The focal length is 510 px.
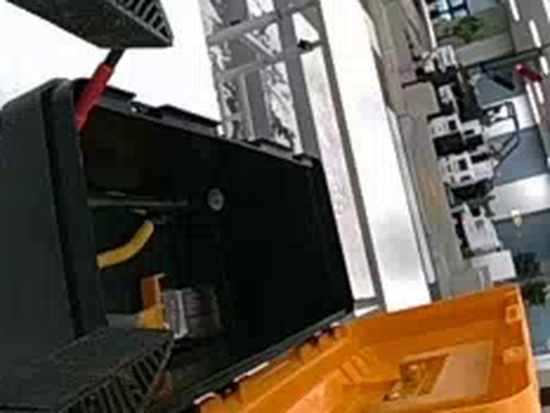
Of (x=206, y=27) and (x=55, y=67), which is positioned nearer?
(x=55, y=67)

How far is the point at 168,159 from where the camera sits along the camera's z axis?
1.367ft

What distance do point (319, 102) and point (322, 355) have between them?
11.118ft

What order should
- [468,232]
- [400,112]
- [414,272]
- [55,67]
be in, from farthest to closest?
[468,232]
[400,112]
[414,272]
[55,67]

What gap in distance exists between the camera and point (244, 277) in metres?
0.59

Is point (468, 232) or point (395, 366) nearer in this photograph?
point (395, 366)

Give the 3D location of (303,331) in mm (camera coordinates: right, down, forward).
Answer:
(25, 102, 426)

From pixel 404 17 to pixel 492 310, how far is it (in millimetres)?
7826

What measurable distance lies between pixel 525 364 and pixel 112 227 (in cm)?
36.9

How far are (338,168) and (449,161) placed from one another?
584.3cm

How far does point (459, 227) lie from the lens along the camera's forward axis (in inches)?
339.99

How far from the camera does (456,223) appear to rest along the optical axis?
8.64 m

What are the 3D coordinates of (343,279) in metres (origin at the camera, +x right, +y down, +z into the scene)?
(0.076, 0.080, 0.562)

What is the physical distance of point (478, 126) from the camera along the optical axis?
927.5 centimetres

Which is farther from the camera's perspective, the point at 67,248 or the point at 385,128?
the point at 385,128

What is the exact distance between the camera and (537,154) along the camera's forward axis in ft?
33.45

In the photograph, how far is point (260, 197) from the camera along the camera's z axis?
23.28 inches

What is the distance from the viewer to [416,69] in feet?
24.17

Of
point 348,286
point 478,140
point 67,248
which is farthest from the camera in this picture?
point 478,140

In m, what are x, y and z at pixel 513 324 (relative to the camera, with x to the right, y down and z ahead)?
(0.147, 0.074, 0.301)

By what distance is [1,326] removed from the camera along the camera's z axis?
0.916ft

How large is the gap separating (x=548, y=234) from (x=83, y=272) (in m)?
12.14

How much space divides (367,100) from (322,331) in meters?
1.23
